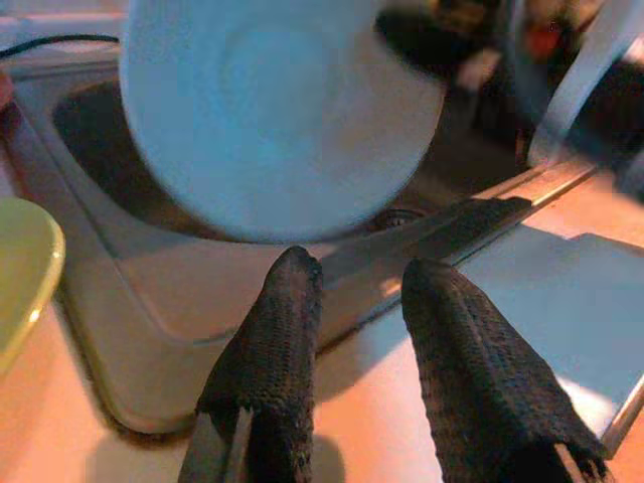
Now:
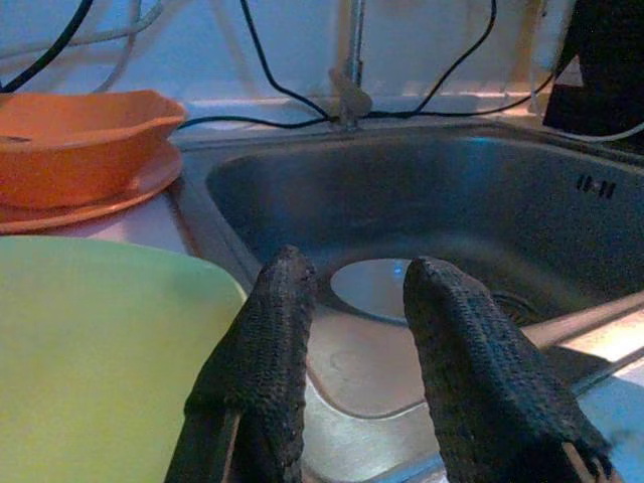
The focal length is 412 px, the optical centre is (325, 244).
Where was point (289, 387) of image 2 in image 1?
on the gripper
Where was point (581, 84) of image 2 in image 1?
out of view
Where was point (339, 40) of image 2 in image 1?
out of view
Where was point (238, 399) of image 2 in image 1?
on the gripper
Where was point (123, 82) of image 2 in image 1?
out of view
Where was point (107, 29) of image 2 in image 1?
out of view
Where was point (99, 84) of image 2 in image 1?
out of view
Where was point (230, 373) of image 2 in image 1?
on the gripper
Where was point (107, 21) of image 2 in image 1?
out of view
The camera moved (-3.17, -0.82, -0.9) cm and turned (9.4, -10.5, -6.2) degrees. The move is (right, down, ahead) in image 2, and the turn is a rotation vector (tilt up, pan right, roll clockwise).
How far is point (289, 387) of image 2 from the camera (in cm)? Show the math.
In image 1: it moves with the camera, so can't triangulate
Depth by eye ≈ 6.1 cm
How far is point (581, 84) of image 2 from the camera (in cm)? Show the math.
In image 1: out of view, so can't triangulate
Depth by eye ≈ 57.3 cm
